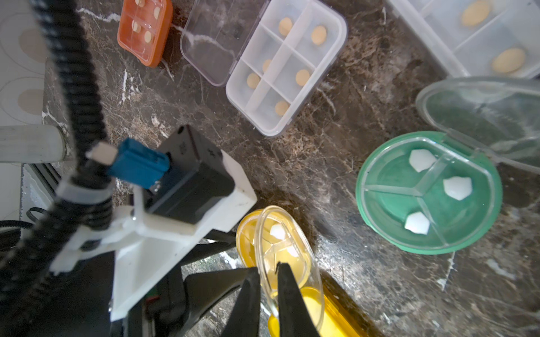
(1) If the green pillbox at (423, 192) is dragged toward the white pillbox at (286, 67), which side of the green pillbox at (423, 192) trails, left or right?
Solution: Right
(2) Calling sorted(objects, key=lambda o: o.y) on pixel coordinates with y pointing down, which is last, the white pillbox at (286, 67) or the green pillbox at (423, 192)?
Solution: The green pillbox
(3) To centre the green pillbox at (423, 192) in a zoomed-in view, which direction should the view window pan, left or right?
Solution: Right
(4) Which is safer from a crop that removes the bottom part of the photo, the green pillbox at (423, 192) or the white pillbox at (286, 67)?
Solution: The white pillbox
